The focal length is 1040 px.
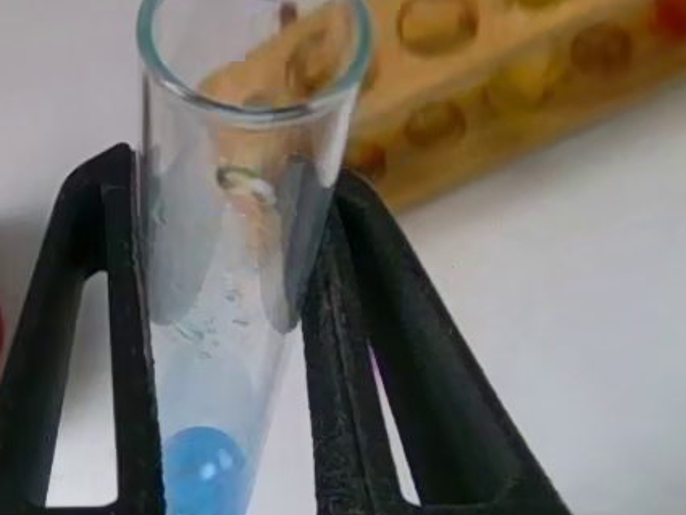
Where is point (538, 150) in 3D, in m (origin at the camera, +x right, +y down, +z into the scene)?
(0.065, -0.037, 0.379)

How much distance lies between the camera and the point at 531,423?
35.0 centimetres

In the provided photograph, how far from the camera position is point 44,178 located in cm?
39.6

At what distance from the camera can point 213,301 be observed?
11.8cm

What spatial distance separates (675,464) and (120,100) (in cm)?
23.1

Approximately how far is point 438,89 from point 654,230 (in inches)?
4.25

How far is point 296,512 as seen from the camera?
0.35 metres

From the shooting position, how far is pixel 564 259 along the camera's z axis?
0.37 m

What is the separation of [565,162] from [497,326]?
63 mm

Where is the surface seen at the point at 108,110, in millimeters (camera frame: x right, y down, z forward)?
(-93, -58, 403)

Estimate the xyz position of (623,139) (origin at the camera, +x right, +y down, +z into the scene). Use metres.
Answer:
(0.092, -0.040, 0.378)

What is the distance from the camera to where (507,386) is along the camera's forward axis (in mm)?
355

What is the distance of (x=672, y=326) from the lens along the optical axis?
35.6cm

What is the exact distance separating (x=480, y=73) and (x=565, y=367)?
0.349ft

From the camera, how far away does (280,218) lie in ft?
0.35

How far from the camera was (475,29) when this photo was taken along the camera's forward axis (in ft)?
1.00
